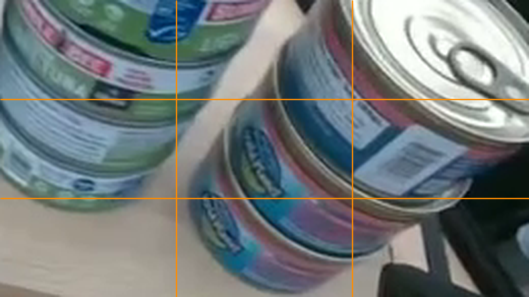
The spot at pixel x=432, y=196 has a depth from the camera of 237 millimetres.
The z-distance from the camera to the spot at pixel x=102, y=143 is 228 millimetres.
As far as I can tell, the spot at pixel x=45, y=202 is 258 millimetres from the camera.
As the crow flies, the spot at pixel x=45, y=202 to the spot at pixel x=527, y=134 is 174 millimetres.
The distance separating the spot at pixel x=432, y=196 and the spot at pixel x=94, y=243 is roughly 130 millimetres.
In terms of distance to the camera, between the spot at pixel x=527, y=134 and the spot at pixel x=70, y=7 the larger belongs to the spot at pixel x=527, y=134.
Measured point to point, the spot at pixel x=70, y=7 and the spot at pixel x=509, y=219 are 1564 millimetres apart.
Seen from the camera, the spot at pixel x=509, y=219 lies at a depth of 1620 millimetres.
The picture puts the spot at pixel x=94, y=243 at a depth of 263 millimetres.
